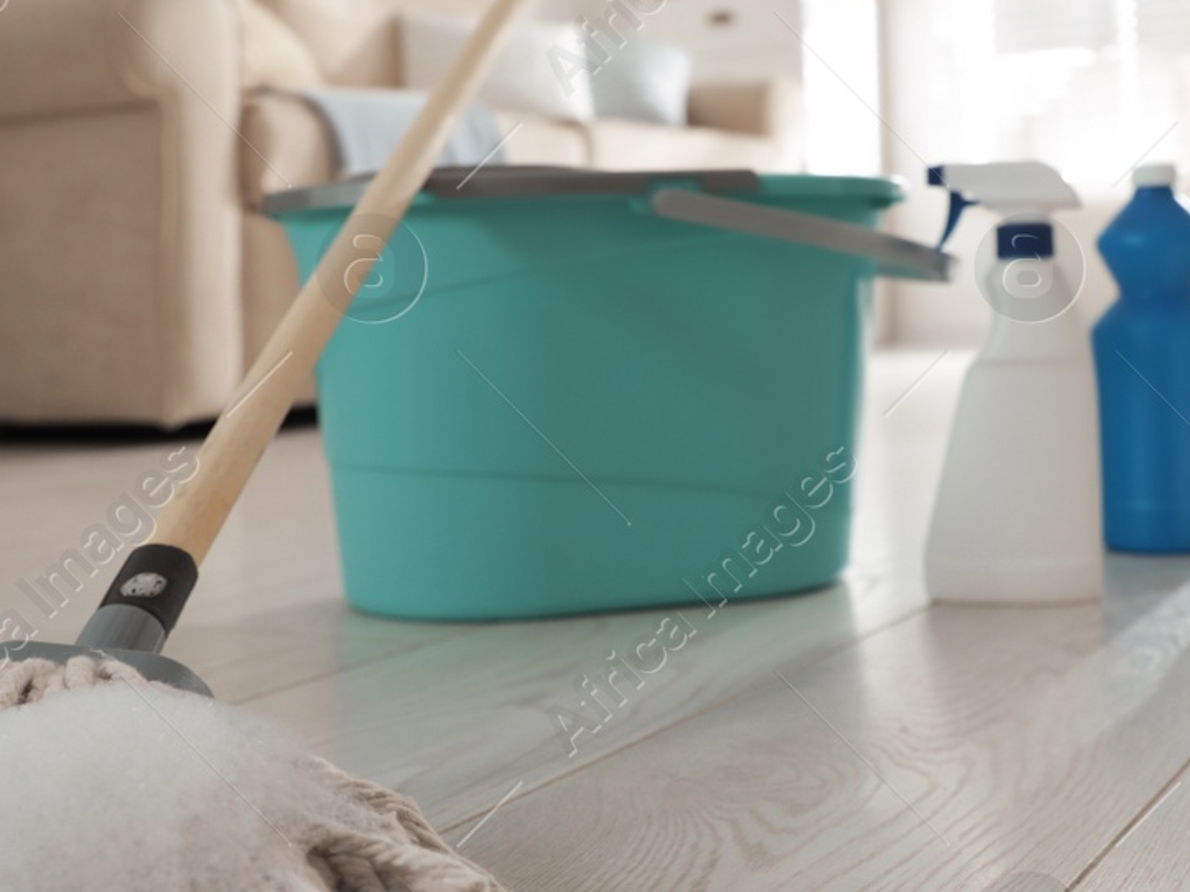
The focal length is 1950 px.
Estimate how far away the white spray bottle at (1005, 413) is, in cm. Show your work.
Opposite edges: (1014, 161), (1014, 603)
Real size ≈ 25.5 cm
Apparent size = 603 - 161 = 442 px
Distance = focal length · real size / apparent size = 1950 · 25.5 / 442 = 112.5 cm
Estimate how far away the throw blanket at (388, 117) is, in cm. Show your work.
Opposite edges: (302, 93), (505, 157)
Real size ≈ 29.2 cm
Apparent size = √((505 - 302)² + (157 - 93)²) = 213 px
Distance = focal length · real size / apparent size = 1950 · 29.2 / 213 = 267.3 cm
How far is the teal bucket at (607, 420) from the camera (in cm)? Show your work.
Opposite edges: (314, 376), (865, 376)
Real size ≈ 32.0 cm
Apparent size = 865 - 314 = 551 px
Distance = focal length · real size / apparent size = 1950 · 32.0 / 551 = 113.2 cm
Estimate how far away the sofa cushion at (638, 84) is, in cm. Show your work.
Opposite edges: (589, 74), (692, 74)
Real size ≈ 19.5 cm
Apparent size = 692 - 589 = 103 px
Distance = focal length · real size / apparent size = 1950 · 19.5 / 103 = 369.2 cm
